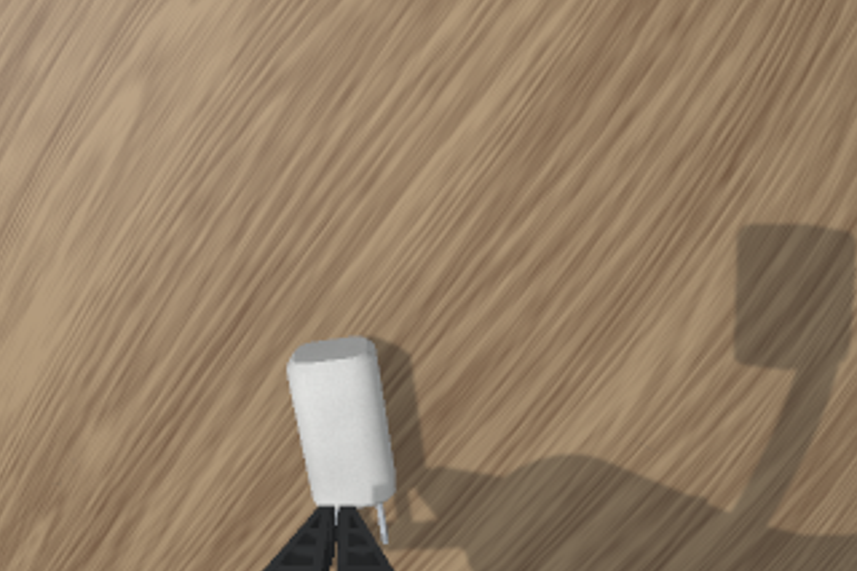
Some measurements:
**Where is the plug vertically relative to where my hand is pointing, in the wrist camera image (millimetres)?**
16 mm up

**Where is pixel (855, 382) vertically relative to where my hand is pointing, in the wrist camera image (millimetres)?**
11 mm up

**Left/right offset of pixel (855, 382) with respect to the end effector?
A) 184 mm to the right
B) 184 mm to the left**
A)

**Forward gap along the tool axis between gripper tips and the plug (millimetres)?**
22 mm

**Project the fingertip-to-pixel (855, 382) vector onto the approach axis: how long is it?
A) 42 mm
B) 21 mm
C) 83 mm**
A)

